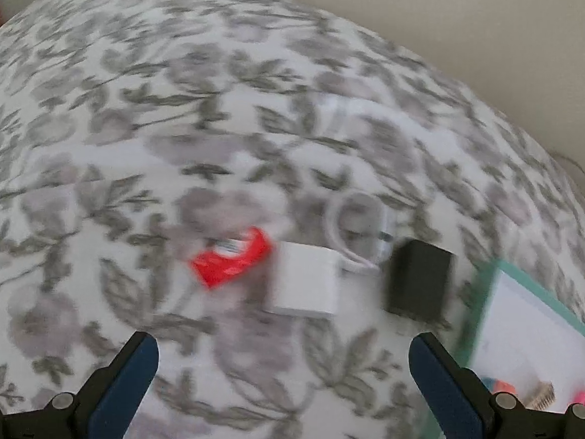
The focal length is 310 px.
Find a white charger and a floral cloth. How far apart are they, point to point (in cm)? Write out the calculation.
White charger: at (303, 284), depth ≈ 19.2 cm
Floral cloth: at (140, 117), depth ≈ 24.7 cm
Difference in the image plane ≈ 20.1 cm
Depth difference = 24.7 − 19.2 = 5.5 cm
Straight-line distance = √(difference in the image plane² + depth difference²) = √(20.1² + 5.5²) = 20.8 cm
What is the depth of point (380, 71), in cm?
30.3
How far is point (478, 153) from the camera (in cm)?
28.4
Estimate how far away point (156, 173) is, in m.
0.229
